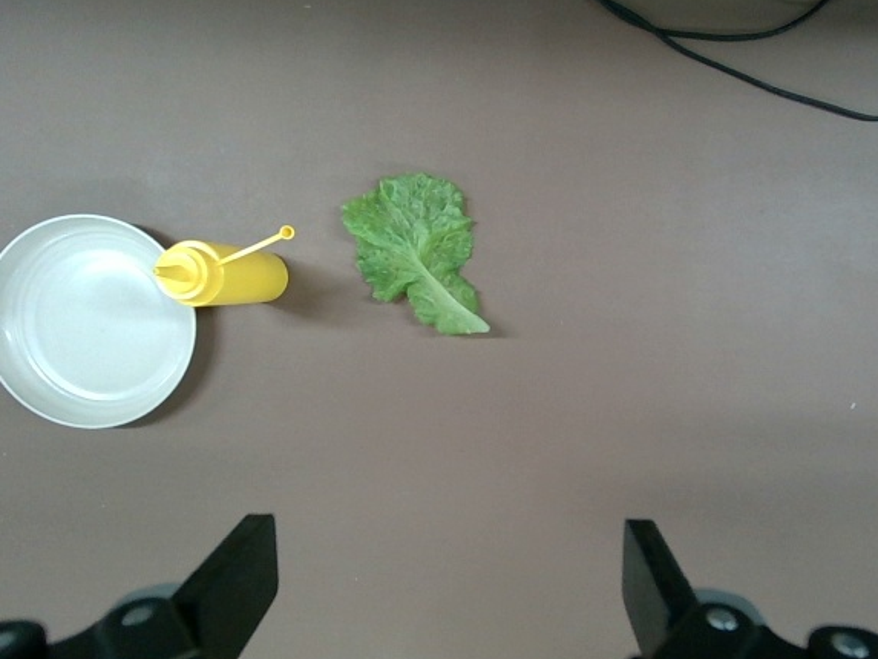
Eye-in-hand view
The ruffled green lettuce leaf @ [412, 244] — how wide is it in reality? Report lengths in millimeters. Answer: 109 millimeters
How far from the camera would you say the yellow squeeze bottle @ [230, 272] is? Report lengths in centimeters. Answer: 44 centimeters
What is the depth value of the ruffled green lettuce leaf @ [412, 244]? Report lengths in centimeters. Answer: 54 centimeters
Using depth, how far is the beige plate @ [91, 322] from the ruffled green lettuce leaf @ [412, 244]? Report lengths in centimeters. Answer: 32 centimeters
